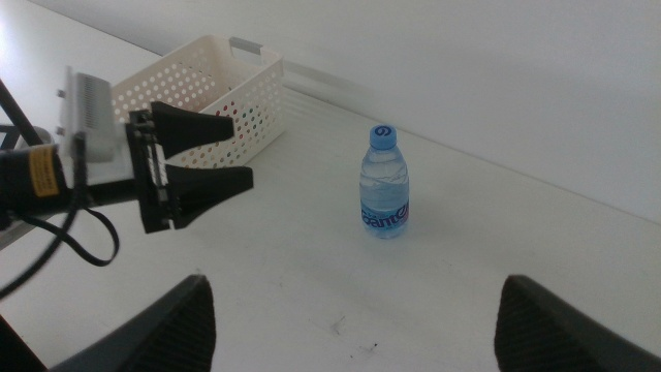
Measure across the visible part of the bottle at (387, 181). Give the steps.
Real span ≈ 5.9 cm
Endpoints: (359, 181), (408, 181)
Span in the image = 408 - 359 = 49 px
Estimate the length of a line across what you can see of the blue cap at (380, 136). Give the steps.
Real span ≈ 2.9 cm
Endpoints: (370, 136), (396, 136)
Span in the image = 396 - 370 = 26 px
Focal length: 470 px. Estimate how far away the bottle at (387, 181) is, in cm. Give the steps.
Distance from the camera = focal length · real span / span in the image = 470 · 5.9 / 49 = 56.6 cm
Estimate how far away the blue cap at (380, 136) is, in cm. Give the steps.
Distance from the camera = focal length · real span / span in the image = 470 · 2.9 / 26 = 52.4 cm
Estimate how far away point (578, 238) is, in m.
0.616
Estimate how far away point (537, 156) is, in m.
0.683
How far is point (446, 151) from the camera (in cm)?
75.2
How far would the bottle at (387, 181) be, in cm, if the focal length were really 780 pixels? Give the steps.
Distance from the camera = focal length · real span / span in the image = 780 · 5.9 / 49 = 93.9 cm
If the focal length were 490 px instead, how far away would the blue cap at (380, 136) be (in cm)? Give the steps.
Distance from the camera = focal length · real span / span in the image = 490 · 2.9 / 26 = 54.7 cm
